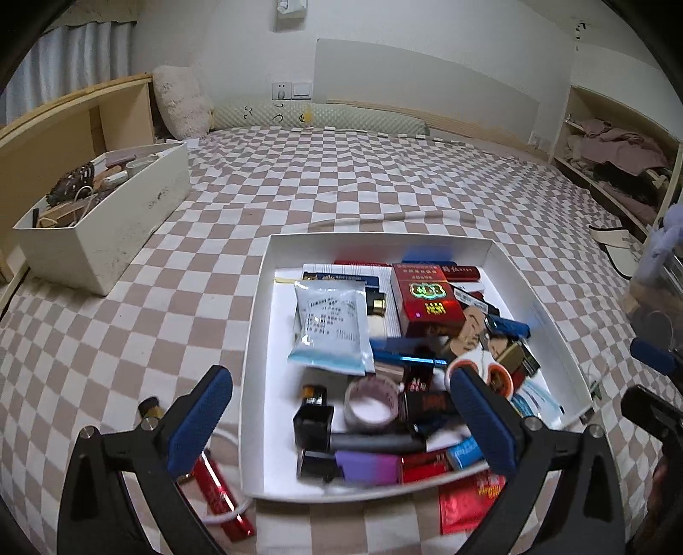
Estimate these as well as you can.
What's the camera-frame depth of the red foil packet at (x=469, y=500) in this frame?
14.1cm.

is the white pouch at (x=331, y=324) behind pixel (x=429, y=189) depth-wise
No.

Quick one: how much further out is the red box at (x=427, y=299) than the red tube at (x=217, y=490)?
9.7cm.

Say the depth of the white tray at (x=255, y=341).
21.2cm.

